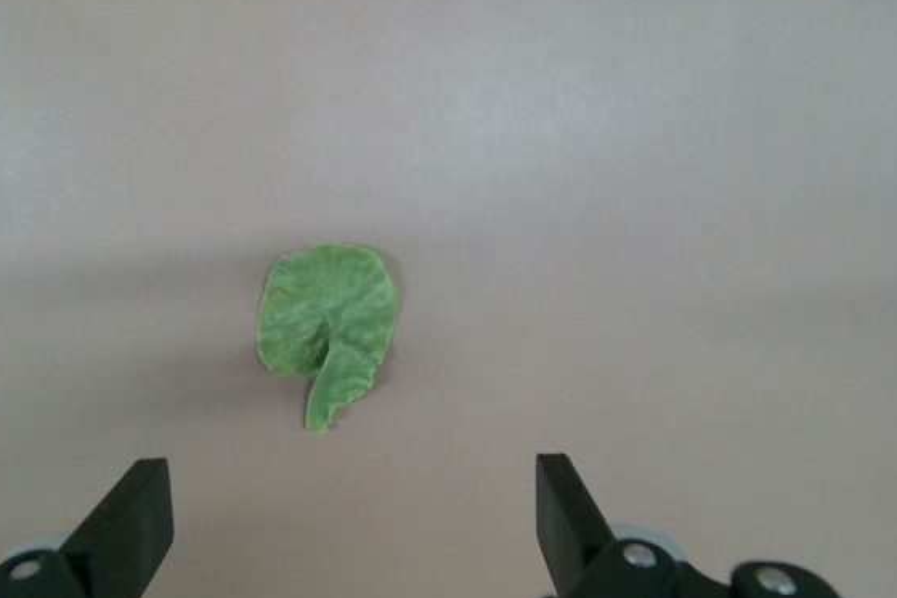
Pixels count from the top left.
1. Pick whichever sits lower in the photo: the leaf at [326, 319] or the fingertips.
the fingertips
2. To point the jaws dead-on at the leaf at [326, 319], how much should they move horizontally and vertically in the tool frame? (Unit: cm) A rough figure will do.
left by 4, down by 4
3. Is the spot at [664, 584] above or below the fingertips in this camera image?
below
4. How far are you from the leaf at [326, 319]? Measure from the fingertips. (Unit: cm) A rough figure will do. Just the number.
31
